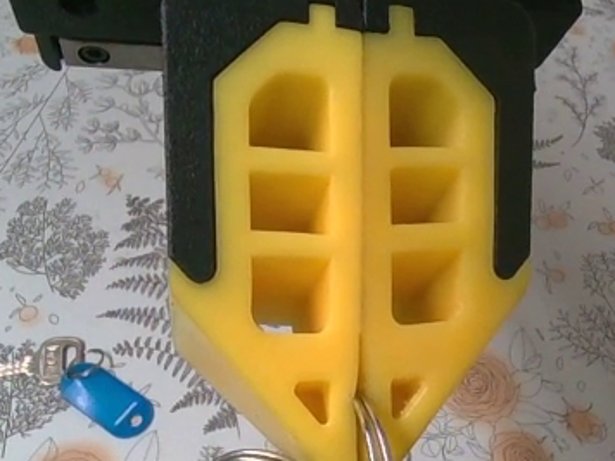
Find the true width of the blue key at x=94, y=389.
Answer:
About 2.1 cm.
